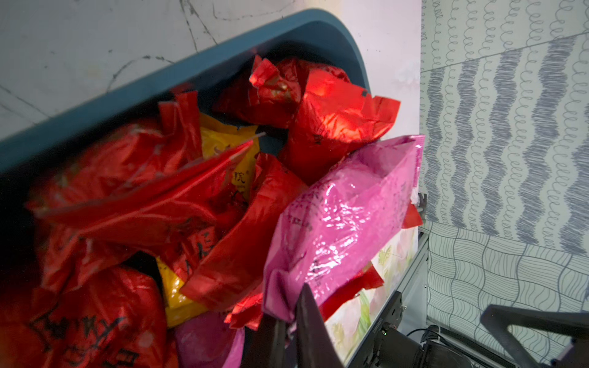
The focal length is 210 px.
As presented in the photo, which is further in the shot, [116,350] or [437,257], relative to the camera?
[437,257]

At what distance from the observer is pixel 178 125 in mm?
66

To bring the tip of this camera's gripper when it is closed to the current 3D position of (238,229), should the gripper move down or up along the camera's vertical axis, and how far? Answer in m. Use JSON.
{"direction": "up", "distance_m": 0.028}

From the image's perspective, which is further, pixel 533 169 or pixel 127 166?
pixel 533 169

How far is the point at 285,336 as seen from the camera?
74mm

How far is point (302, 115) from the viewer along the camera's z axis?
0.108 meters

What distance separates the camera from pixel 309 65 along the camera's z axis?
0.450 feet

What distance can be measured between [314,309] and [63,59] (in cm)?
15.3

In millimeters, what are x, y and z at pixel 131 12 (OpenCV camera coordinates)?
(-86, -85, 111)

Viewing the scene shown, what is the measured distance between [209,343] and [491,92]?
0.578m

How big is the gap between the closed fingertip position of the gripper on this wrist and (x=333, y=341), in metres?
0.258

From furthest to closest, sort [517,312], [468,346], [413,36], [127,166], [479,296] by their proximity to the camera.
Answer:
[468,346], [479,296], [413,36], [517,312], [127,166]

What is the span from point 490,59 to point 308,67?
473mm

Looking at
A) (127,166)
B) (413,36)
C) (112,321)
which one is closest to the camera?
(127,166)

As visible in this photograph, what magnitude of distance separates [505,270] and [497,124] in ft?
1.029

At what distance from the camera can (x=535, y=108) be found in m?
0.368

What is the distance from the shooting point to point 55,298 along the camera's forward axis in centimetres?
7.4

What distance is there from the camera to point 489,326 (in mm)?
145

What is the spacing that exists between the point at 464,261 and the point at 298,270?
25.64 inches

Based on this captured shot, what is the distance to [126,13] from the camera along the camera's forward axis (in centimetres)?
11.0

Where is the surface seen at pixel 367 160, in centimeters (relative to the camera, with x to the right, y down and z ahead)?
(4.2, -1.0, 11.4)

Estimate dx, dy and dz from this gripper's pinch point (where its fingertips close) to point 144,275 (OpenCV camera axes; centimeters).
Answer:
(-7.6, -0.3, 1.2)

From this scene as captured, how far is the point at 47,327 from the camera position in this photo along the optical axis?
0.071m

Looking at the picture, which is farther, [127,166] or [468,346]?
[468,346]

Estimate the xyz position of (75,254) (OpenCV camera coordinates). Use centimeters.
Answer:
(-7.1, 2.3, 6.8)

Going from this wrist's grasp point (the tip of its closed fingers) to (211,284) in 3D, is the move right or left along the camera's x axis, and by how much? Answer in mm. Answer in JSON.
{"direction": "left", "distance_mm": 39}

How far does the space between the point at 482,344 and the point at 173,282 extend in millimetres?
813
